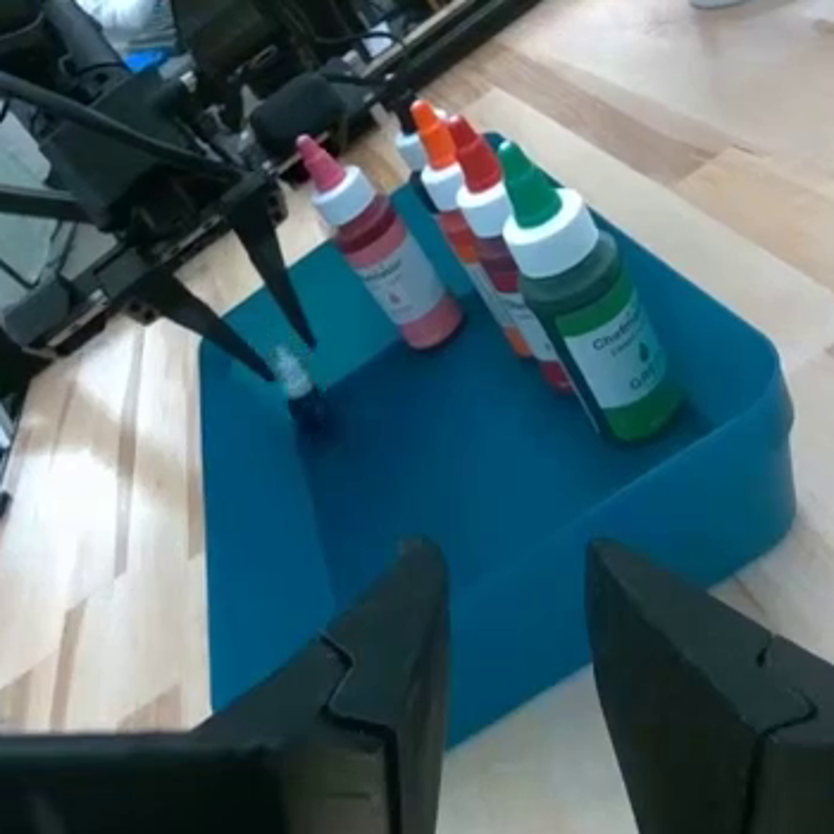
In comparison to the white cap at pixel (x=554, y=246), how is the pink-labelled bottle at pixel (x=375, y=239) placed relative to the camera: closer or farther?
farther
Which horizontal direction does the white cap at pixel (x=554, y=246) take toward the pink-labelled bottle in this image, right or left?
left
Is the pink-labelled bottle thinner than 0.06 meters across? Reply YES or NO.
YES
